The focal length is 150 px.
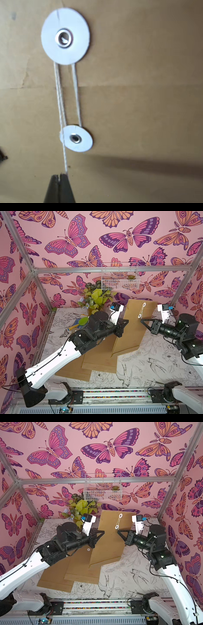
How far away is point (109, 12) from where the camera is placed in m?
0.065

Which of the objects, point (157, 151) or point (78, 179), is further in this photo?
point (78, 179)

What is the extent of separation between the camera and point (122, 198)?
0.124 meters

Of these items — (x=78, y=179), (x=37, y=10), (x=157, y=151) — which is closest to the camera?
(x=37, y=10)

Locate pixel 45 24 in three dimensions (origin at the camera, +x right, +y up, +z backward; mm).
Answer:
(-27, 35, -67)

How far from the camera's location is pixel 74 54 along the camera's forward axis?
0.073 m

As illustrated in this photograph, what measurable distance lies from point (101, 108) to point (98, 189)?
7.3 centimetres

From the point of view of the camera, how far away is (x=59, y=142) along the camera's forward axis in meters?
0.103

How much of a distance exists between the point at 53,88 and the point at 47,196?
5.4cm

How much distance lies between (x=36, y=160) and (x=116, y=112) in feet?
0.263

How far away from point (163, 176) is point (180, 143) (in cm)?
2.6

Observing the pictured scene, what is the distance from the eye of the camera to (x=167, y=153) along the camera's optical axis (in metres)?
0.097

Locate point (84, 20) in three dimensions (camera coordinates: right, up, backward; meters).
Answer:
(-0.008, 0.034, -0.066)

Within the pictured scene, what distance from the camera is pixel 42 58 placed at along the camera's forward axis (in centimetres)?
7.5

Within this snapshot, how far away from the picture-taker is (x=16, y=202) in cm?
16.0

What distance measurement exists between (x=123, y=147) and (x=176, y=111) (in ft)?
0.113

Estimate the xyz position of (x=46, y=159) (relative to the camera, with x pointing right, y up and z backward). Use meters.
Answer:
(-0.045, -0.045, -0.115)

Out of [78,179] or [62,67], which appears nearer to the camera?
[62,67]

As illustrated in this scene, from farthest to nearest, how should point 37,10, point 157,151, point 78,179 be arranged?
point 78,179 → point 157,151 → point 37,10

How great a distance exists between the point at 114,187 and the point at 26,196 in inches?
4.04

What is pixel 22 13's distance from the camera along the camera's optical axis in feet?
0.216

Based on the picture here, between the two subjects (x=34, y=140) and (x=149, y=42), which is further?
(x=34, y=140)

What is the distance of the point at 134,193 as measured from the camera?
11.8cm
